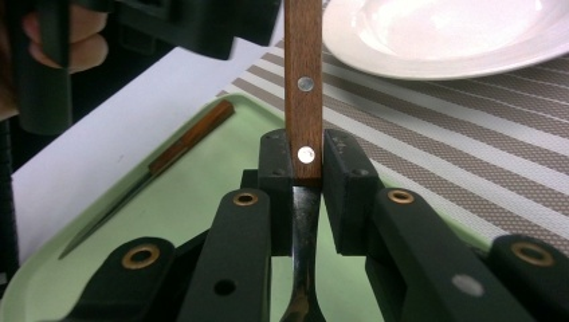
Along the viewing direction, how far away is the pale green plastic tray at (201, 201)?
Its depth is about 23.2cm.
how far apart the pale green plastic tray at (201, 201) and the spot at (285, 173)
About 16.9cm apart.
How far into the scene is the spot at (104, 227), counting from the camera?
That's 25.8cm.
